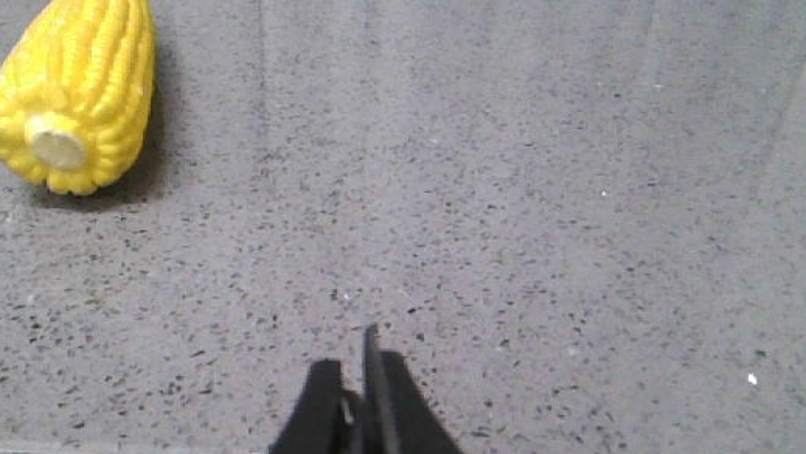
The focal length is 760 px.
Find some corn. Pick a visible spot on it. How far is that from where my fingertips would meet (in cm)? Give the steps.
Where the fingertips would meet: pixel (364, 416), depth ≈ 11.7 cm
Corn: pixel (75, 83), depth ≈ 25.1 cm
Ahead = object depth - fingertip depth = 25.1 - 11.7 = 13.4 cm
Right of the fingertips ≈ -9.1 cm
Down from the fingertips ≈ -7.2 cm
Distance = √(ahead² + right² + down²) = √(13.4² + (-9.1)² + (-7.2)²) = 17.7 cm
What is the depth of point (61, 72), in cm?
25.2
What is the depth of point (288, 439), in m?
0.09
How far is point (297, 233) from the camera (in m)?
0.26
